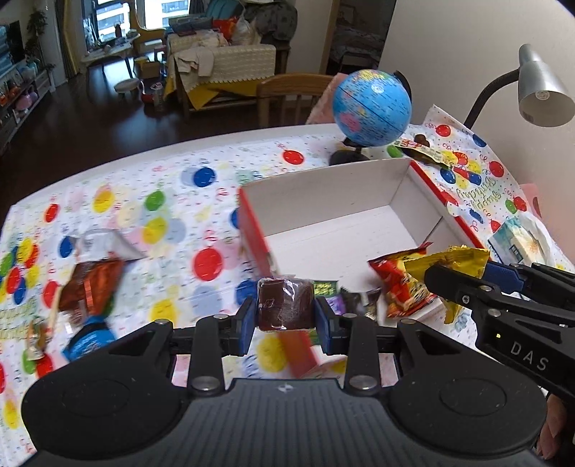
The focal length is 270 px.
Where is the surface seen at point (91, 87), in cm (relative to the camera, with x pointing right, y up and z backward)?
(-245.7, 192.6, -233.8)

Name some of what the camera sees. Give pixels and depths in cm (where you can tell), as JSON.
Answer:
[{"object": "desk lamp", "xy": [542, 89]}, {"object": "globe", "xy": [372, 107], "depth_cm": 35.7}, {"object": "balloon-print tablecloth", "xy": [161, 187], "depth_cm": 43.5}, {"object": "tissue pack", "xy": [518, 240]}, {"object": "brown-orange packet", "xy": [90, 283], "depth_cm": 26.7}, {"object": "green-brown packet", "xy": [424, 149], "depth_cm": 56.2}]

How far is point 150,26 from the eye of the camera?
2.913m

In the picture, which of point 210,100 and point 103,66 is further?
point 103,66

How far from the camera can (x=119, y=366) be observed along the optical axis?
0.060 m

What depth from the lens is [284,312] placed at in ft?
0.452

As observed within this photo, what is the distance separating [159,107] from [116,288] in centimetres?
217.5

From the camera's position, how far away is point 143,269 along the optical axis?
0.341 meters

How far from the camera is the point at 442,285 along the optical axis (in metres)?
0.143

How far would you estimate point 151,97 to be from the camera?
6.417 ft

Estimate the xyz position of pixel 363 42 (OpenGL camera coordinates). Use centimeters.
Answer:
(104.0, 259.0, -272.2)

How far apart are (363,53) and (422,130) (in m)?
2.934

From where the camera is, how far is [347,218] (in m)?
0.433

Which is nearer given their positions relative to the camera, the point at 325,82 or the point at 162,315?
the point at 162,315

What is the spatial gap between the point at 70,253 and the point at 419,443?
478 millimetres

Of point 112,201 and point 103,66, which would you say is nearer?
point 112,201

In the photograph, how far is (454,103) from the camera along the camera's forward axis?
2.385 feet

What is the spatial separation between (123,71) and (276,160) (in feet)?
11.837
